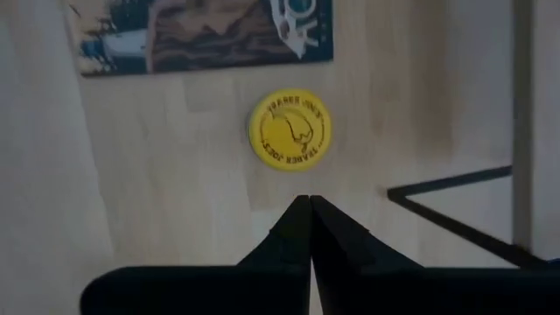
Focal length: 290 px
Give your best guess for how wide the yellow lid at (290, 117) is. 7.6 centimetres
